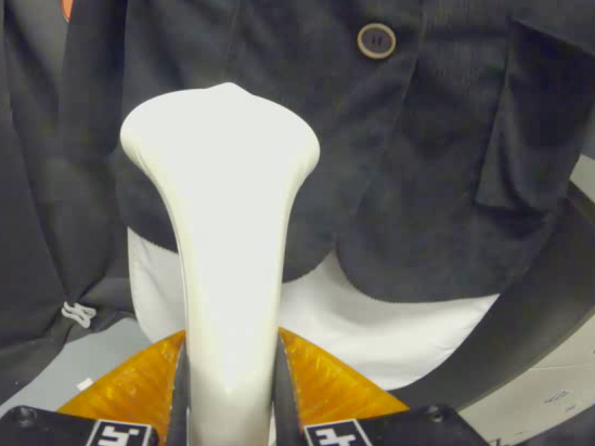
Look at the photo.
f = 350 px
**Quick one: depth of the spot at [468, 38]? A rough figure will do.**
approx. 18 cm

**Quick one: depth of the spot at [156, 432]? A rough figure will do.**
approx. 7 cm

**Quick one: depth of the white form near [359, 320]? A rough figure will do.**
approx. 30 cm

